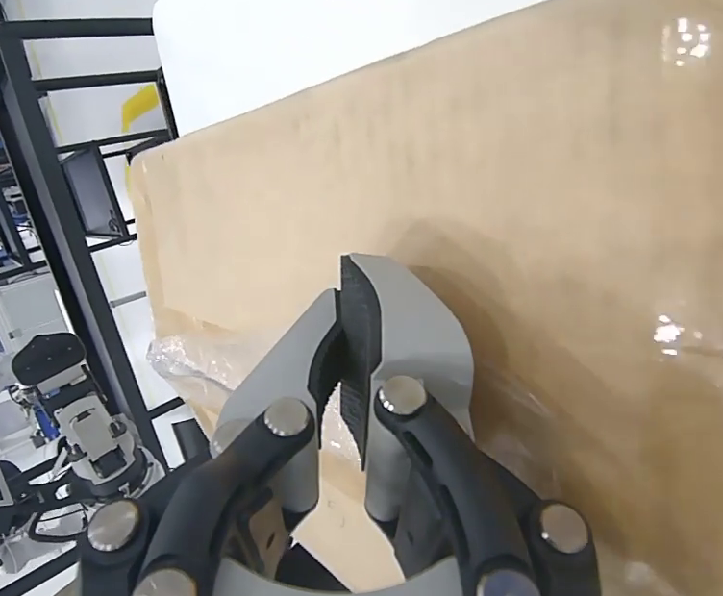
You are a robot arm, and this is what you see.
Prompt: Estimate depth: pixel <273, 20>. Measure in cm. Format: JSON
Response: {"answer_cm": 39.2}

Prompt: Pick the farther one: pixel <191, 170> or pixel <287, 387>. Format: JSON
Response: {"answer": "pixel <191, 170>"}

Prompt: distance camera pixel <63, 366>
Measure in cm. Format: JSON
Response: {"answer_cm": 41.9}

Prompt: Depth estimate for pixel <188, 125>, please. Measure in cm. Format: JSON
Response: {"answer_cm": 59.5}

